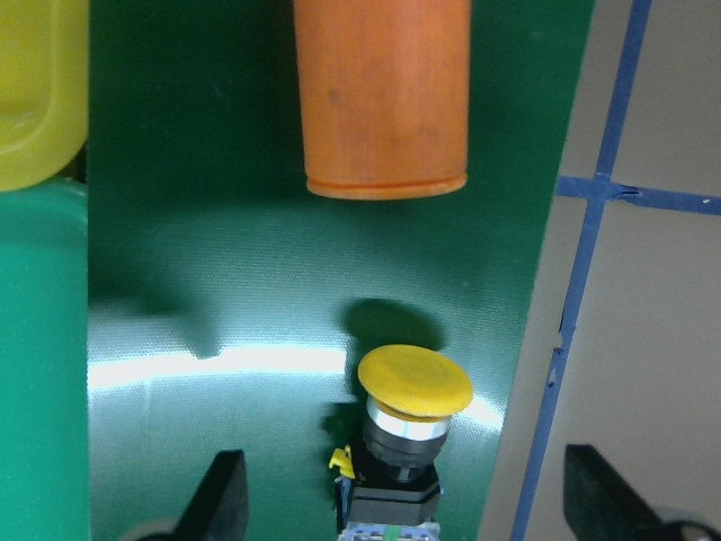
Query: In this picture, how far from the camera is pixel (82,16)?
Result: approx. 17.3 centimetres
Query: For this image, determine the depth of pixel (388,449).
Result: approx. 17.6 centimetres
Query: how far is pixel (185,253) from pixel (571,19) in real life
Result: approx. 14.3 centimetres
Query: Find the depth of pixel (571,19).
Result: approx. 16.7 centimetres
